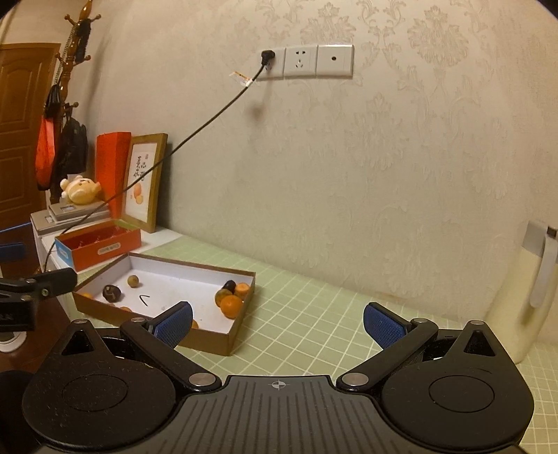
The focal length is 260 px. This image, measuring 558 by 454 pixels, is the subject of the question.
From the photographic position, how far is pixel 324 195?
0.598 m

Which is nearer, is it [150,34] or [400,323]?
[400,323]

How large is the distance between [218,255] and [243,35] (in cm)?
64.8

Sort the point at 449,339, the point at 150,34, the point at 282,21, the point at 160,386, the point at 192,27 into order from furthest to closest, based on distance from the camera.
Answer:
the point at 150,34 > the point at 192,27 > the point at 282,21 > the point at 449,339 > the point at 160,386

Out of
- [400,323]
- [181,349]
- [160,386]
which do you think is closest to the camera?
[160,386]

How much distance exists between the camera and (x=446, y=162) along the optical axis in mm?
438

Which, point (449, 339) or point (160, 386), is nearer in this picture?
point (160, 386)

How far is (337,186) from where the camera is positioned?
57.6cm

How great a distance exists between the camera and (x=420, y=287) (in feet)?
1.731

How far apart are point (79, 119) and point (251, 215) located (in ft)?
5.385

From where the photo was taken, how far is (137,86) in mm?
862

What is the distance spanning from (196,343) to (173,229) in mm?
633

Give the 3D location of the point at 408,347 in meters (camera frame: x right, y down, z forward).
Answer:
(0.041, 0.034, 0.071)

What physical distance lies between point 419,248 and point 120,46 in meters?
1.602

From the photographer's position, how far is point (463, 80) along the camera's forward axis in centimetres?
36.3

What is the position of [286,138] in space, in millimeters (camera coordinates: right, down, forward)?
(19, -253, 607)

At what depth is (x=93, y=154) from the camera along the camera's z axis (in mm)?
1180

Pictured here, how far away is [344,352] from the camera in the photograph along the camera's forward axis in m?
0.397

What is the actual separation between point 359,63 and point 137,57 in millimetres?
999

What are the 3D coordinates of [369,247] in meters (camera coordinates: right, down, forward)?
(0.206, 0.013, 0.572)

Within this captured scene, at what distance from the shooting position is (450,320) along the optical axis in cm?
48.0

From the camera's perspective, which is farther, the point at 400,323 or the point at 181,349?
the point at 181,349

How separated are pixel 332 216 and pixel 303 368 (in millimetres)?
358
